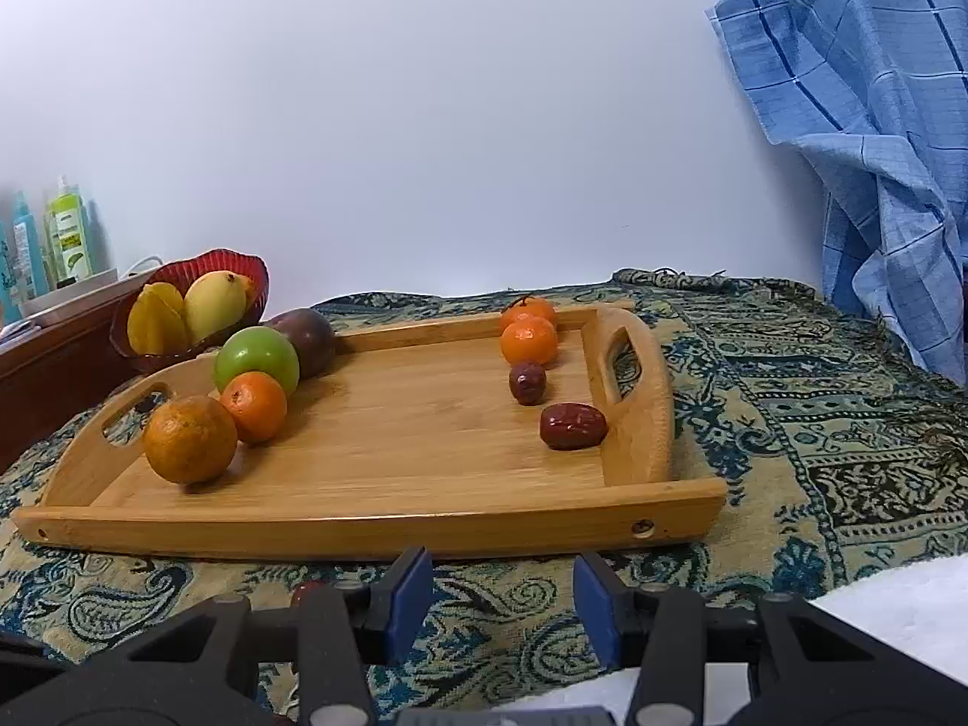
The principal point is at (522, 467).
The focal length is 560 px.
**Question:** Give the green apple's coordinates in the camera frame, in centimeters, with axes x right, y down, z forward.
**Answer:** (-15.4, -4.9, 32.4)

